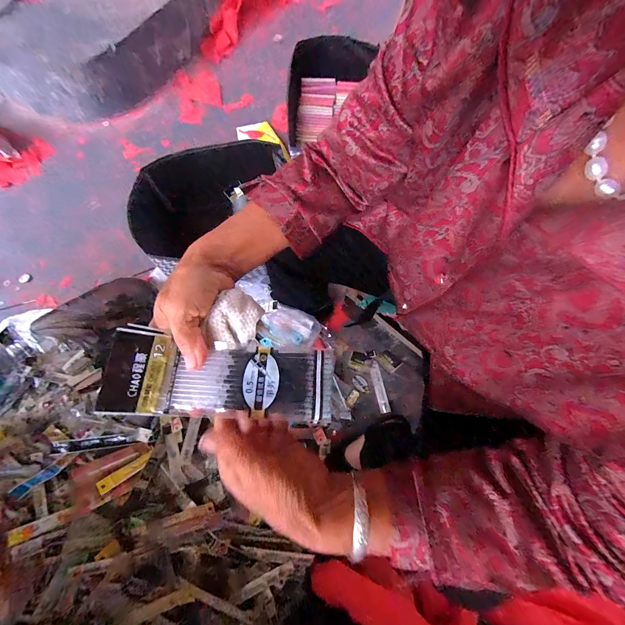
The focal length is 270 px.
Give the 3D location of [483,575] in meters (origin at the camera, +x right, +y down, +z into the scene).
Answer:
(0.119, 0.183, 0.188)

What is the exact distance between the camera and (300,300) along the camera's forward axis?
742mm

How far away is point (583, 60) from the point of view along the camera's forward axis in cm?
10.3

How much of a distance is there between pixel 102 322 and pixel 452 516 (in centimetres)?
81.1

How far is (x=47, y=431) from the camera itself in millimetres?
580

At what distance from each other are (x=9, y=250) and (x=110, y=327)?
564 millimetres

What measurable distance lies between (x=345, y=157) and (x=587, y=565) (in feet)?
1.181

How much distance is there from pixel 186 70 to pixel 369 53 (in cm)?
69.3

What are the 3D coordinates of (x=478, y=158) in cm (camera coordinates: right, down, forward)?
(10.5, -9.7, 17.1)

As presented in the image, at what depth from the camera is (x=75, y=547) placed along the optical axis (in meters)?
0.546

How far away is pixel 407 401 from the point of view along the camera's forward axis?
702mm

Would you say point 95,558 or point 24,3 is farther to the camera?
point 24,3

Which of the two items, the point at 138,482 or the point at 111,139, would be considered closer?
the point at 138,482

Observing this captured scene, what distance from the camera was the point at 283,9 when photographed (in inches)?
44.84

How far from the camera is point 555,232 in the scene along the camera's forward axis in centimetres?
13.3

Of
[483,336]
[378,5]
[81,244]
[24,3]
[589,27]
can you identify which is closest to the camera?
[589,27]

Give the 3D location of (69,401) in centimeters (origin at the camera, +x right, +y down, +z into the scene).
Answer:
(-57.3, 21.0, 63.7)

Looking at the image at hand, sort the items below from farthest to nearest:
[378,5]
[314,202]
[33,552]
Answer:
[378,5] → [33,552] → [314,202]

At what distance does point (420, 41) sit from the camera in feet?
0.556

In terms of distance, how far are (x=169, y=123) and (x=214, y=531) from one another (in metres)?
1.223

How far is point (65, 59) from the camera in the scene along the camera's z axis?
2.749 ft

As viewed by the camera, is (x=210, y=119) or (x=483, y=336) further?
(x=210, y=119)

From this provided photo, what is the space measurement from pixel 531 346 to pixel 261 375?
0.205 metres
